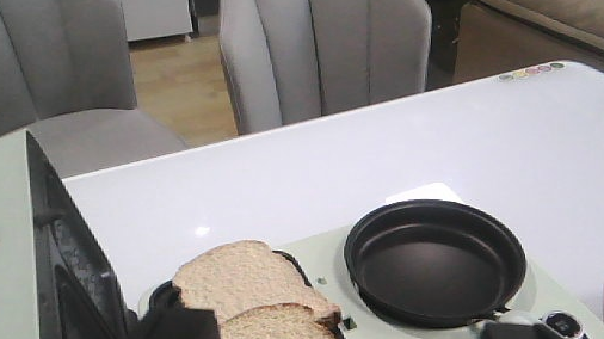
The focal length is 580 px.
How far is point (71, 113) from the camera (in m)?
1.561
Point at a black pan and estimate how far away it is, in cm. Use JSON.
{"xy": [431, 263], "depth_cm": 55.9}
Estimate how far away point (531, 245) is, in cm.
66.6
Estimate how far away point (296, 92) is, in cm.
136.7
